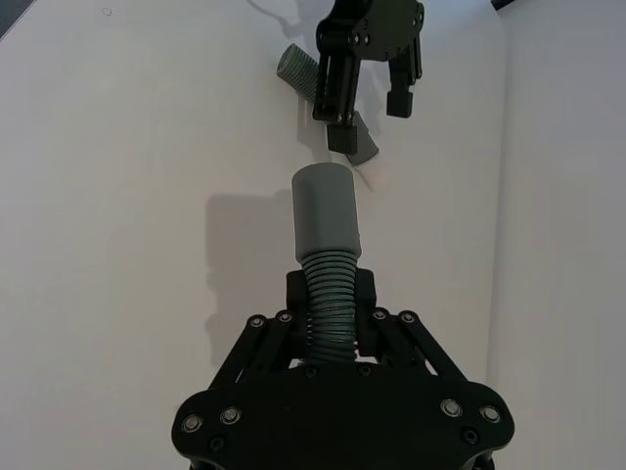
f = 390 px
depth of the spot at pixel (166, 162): 23 centimetres
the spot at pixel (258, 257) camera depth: 26 centimetres
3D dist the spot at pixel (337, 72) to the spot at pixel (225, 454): 20 centimetres
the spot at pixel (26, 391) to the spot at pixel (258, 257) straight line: 14 centimetres
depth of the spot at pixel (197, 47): 25 centimetres
